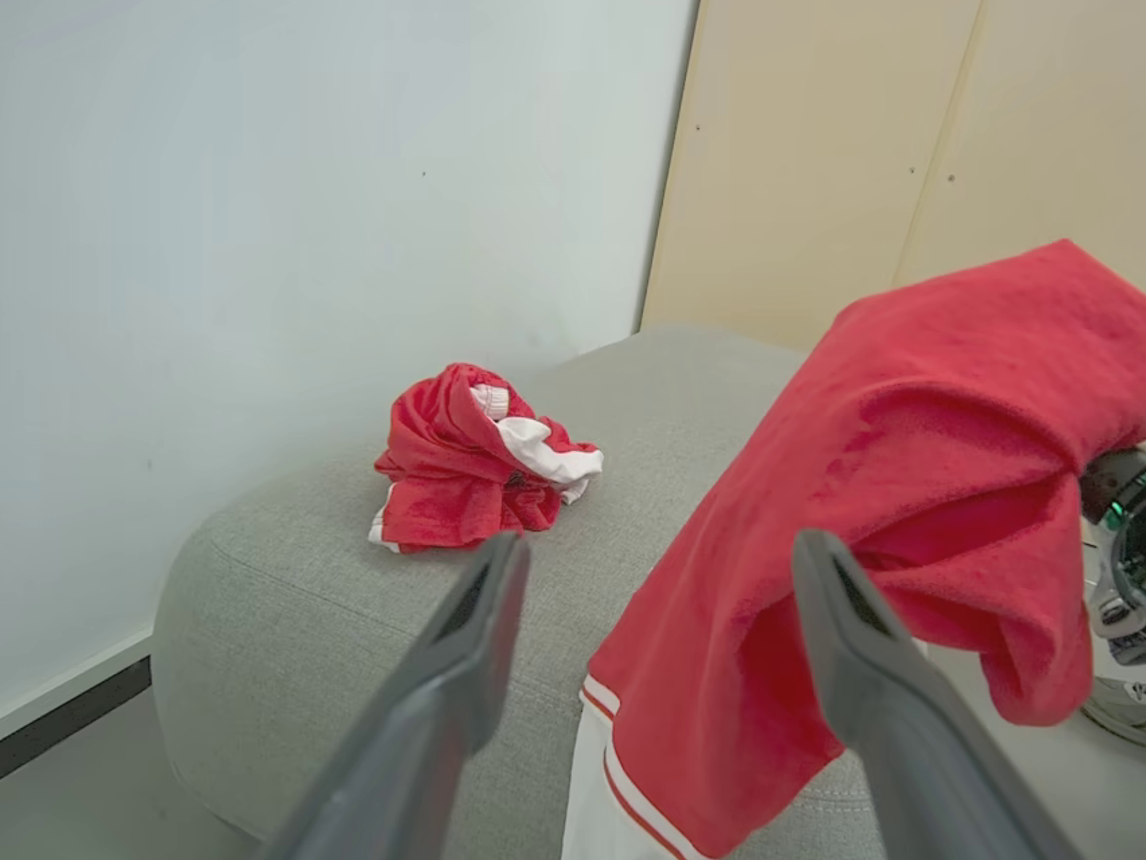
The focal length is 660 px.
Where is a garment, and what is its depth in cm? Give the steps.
Location: (484, 464)
Opposite edges: (415, 549), (523, 400)
Size in pixels = √((523 - 415)² + (549 - 400)²) = 184 px
Physical size ≈ 12.4 cm
Distance from the camera = focal length × physical size / size in pixels = 660 × 12.4 / 184 = 44.5 cm
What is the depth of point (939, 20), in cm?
127.9
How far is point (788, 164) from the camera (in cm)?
148.5
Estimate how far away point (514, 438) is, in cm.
41.2
